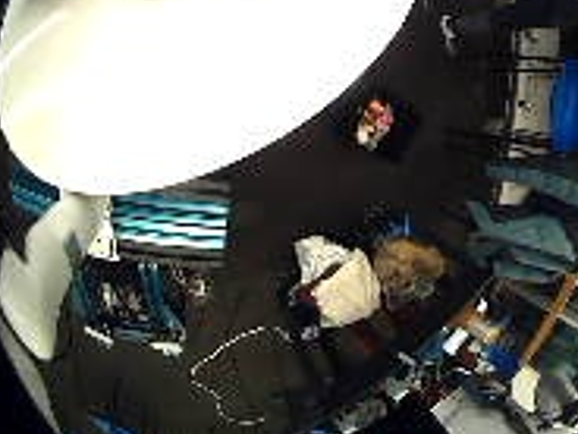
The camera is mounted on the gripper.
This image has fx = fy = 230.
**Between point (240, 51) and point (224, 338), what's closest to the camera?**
point (240, 51)

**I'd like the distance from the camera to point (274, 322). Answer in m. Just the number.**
1.52

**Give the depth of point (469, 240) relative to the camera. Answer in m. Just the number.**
1.76

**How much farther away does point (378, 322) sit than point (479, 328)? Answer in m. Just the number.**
1.02

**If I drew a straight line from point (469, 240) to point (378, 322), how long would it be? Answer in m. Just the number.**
1.16

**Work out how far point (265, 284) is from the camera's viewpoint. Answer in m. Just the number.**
1.38

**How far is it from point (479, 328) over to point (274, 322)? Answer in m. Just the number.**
1.19

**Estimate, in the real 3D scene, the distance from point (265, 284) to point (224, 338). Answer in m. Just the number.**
0.51

